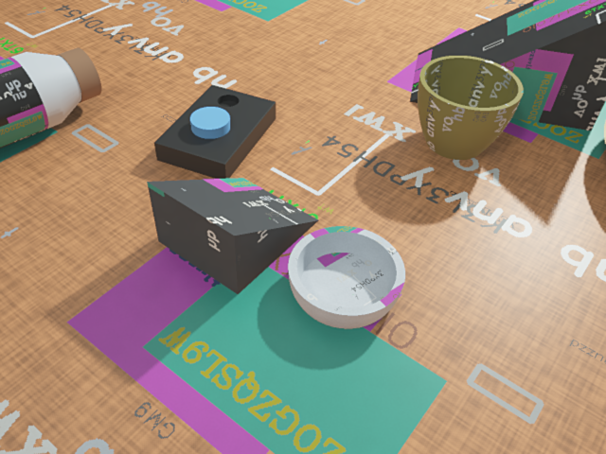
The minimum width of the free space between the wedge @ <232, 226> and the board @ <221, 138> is 0.2 inches.
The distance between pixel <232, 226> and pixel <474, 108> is 5.9 inches.
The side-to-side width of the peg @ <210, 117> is 0.9 inches.
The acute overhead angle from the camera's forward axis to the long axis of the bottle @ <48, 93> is 44°.
